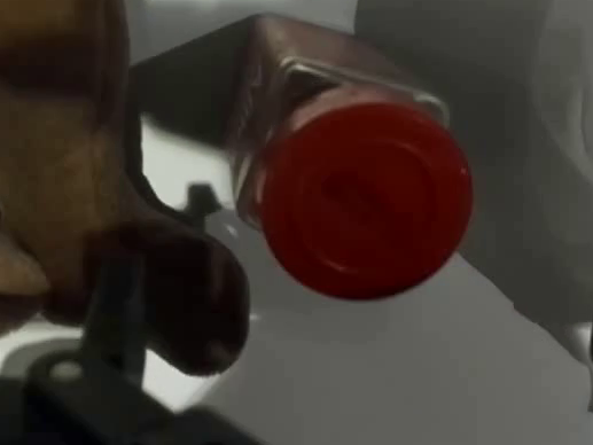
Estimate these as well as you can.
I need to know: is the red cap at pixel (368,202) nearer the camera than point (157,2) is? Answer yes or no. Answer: Yes
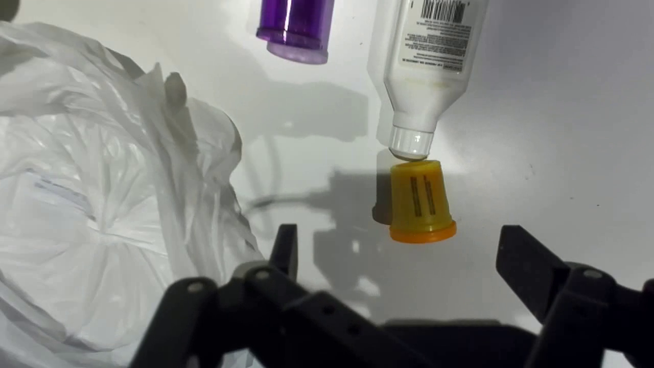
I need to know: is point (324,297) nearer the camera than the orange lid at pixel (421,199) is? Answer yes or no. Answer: Yes
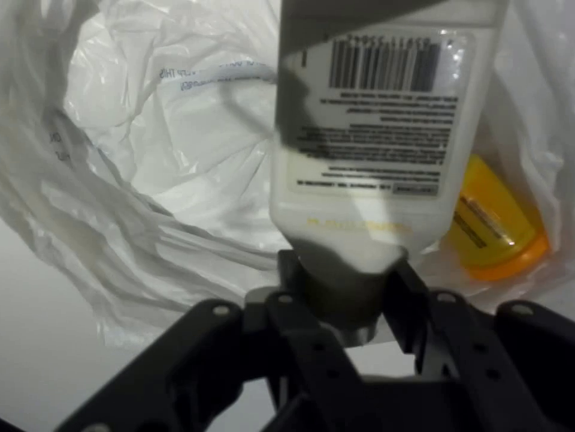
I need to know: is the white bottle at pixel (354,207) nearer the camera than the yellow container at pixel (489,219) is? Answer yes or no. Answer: Yes
